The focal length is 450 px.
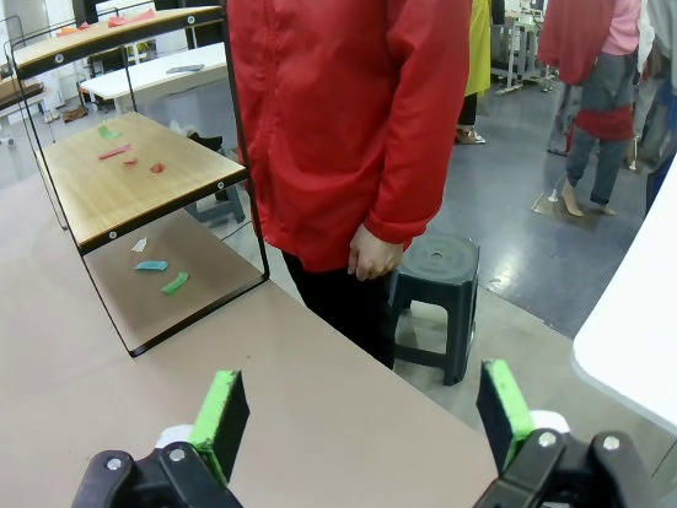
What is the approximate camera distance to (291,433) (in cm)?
39.7

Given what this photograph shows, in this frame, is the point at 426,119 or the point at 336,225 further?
the point at 336,225

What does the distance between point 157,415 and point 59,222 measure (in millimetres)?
537

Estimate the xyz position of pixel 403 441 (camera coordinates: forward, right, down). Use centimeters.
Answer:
(38.5, 6.0, 17.5)

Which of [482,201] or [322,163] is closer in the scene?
[322,163]

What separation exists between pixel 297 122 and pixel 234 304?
253mm

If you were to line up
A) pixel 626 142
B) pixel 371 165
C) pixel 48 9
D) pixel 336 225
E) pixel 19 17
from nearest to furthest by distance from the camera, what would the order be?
pixel 371 165 < pixel 336 225 < pixel 626 142 < pixel 19 17 < pixel 48 9

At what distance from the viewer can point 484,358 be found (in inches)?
58.62

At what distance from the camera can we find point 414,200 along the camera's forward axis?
0.559 meters

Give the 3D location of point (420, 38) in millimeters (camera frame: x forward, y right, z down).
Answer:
(458, 93, -246)

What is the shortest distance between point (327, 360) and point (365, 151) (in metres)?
0.283

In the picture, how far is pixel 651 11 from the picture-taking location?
6.616 feet

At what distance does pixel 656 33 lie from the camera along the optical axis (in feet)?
6.817

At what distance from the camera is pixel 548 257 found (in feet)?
6.317

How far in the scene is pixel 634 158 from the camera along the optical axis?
2.788 meters

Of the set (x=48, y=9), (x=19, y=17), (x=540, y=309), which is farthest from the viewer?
(x=48, y=9)

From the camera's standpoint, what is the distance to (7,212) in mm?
800

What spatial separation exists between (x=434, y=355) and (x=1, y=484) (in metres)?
1.271

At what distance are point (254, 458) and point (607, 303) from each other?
467 mm

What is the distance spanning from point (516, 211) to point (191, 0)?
5958 mm

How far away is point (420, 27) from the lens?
17.85 inches

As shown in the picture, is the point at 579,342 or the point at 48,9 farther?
the point at 48,9

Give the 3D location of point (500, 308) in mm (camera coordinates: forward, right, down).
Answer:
(1682, 648, 220)
